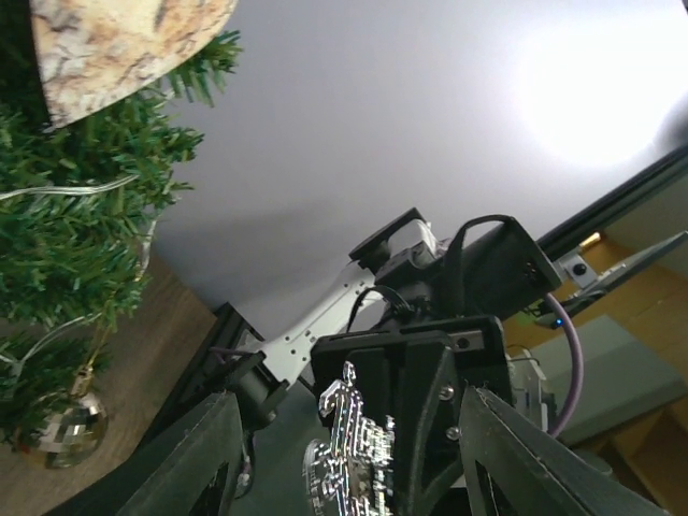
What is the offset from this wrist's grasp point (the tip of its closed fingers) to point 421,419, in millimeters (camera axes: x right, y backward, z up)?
(28, -70, -27)

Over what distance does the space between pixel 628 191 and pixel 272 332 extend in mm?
723

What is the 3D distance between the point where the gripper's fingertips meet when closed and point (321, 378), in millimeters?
129

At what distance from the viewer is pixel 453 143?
739 millimetres

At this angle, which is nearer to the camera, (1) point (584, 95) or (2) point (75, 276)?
(2) point (75, 276)

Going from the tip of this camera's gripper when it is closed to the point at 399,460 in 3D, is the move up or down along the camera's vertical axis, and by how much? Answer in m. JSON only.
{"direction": "down", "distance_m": 0.037}

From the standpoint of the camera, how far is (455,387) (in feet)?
0.642

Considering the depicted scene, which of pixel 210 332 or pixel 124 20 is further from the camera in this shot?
pixel 210 332

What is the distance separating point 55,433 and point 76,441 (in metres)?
0.010

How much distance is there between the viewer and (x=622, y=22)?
66.9 cm

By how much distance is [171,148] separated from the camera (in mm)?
205

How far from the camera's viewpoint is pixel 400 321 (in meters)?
0.255

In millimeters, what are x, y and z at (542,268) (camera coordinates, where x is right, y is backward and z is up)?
(121, -261, -4)

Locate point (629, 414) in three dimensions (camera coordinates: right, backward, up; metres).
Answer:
(2.185, -3.235, -1.187)

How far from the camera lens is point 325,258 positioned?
81.3cm

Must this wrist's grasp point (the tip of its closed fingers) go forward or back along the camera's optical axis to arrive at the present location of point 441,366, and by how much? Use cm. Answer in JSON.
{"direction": "forward", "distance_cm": 9.0}

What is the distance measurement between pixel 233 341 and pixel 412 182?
440 mm

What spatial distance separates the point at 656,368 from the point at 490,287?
3.927 m

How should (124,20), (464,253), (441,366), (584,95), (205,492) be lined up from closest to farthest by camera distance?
(205,492), (124,20), (441,366), (464,253), (584,95)

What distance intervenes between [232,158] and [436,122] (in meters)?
0.365

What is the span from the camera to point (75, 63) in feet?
0.394

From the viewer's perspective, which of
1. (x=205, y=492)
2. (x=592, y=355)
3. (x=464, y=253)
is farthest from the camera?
(x=592, y=355)

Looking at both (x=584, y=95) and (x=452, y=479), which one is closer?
(x=452, y=479)

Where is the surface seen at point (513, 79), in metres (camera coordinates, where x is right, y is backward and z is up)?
(0.277, -0.701, 0.307)

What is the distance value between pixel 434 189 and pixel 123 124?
655 mm

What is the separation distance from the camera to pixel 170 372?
0.602m

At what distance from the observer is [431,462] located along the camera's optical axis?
18.2 cm
